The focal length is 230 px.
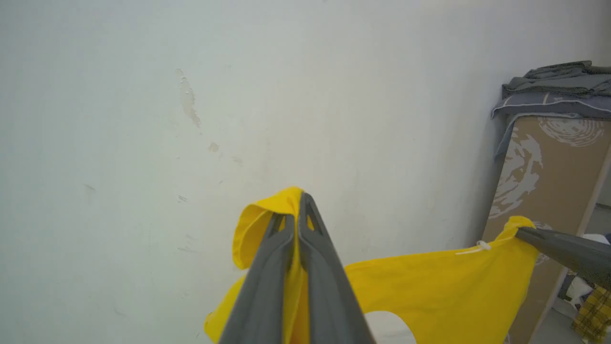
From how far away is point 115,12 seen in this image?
30.4 centimetres

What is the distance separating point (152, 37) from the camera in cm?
32.8

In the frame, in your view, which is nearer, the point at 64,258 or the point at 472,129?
the point at 64,258

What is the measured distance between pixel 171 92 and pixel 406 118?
49.1 centimetres

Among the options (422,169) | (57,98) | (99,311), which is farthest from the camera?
(422,169)

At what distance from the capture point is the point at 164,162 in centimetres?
36.5

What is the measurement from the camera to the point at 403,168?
1.921ft

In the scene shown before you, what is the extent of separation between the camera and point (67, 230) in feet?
1.076

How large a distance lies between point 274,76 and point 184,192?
247 millimetres

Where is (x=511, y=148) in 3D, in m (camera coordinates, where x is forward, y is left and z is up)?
(0.676, -0.612, 0.048)

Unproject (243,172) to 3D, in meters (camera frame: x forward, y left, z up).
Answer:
(0.420, 0.109, -0.013)

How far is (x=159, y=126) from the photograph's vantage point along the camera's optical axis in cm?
35.3

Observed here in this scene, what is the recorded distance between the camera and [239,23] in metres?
0.371

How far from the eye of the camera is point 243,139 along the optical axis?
409 millimetres

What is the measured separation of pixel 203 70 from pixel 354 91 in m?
0.288

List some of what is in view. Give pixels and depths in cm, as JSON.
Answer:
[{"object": "scuffed white wall", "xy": [142, 95], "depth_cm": 33.6}, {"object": "brown cabinet", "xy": [549, 181], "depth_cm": 57.4}]

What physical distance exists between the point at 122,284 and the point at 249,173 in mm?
272

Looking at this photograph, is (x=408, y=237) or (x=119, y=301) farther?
(x=408, y=237)
